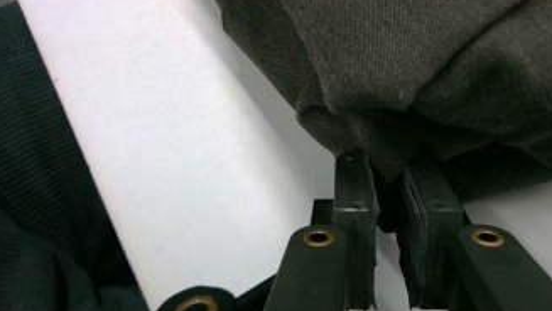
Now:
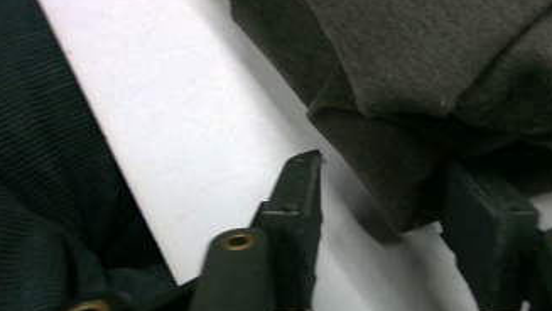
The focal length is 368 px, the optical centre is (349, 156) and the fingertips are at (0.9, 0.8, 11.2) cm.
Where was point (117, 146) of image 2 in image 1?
[99, 176]
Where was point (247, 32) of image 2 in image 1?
[237, 42]
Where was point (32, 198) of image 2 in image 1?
[25, 216]
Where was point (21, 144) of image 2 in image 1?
[14, 163]
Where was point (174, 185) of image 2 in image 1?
[154, 215]
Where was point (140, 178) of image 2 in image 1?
[121, 208]
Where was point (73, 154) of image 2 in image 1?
[66, 172]
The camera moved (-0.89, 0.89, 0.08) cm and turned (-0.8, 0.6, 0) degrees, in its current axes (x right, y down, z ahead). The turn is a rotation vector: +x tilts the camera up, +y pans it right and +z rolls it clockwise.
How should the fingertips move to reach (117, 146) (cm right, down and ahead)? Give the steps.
Same point in image 1: (99, 176)
Lens distortion: small
With the camera's turn undone = (99, 176) rotated by (0.8, -0.6, 0) degrees = (93, 171)
Shift in y = 171 - 146 = 25 px
Pixels from centre = 171 - 156 = 15 px
Depth = (focal length * move down - pixels from centre * move ahead) / shift = (368 * 0.89 - 15 * 0.08) / 25 = (327.52 - 1.2) / 25 = 326.32 / 25 = 13.1 cm
Right of the camera = (x - centre x) * depth / focal length = (117 - 349) * 13.1 / 368 = -8.3 cm
Down from the camera = (y - centre y) * depth / focal length = (146 - 156) * 13.1 / 368 = -0.4 cm
From the fingertips = (right, down, depth) - fingertips = (-8.3, -0.4, 13.1) - (0.9, 0.8, 11.2) = (-9.2, -1.2, 1.9) cm
Between the fingers? no
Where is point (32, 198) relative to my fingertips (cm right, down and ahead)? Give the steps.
Same point in image 1: (25, 216)
Lens distortion: small
With the camera's turn undone = (25, 216) rotated by (0.8, -0.6, 0) degrees = (19, 211)
Shift in x = 19 - 32 = -13 px
Pixels from centre = 19 - 349 = -330 px
Depth = (focal length * move right - pixels from centre * move ahead) / shift = (368 * (-0.89) - (-330) * 0.08) / (-13) = (-327.52 - (-26.4)) / (-13) = -301.12 / (-13) = 23.2 cm
Right of the camera ~ -20.2 cm
Down from the camera ~ 2.7 cm
From the fingertips = (right, down, depth) - fingertips = (-20.2, 2.7, 23.2) - (0.9, 0.8, 11.2) = (-21.1, 1.9, 12.0) cm
Between the fingers? no
